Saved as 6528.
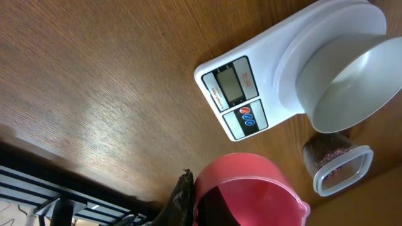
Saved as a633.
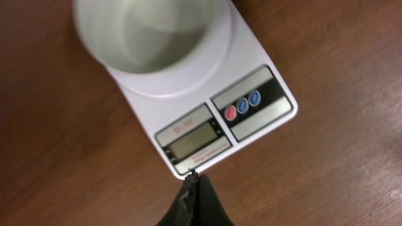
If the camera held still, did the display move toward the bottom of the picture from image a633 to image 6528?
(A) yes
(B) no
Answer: B
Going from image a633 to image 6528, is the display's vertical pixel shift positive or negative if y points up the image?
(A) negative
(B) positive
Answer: B
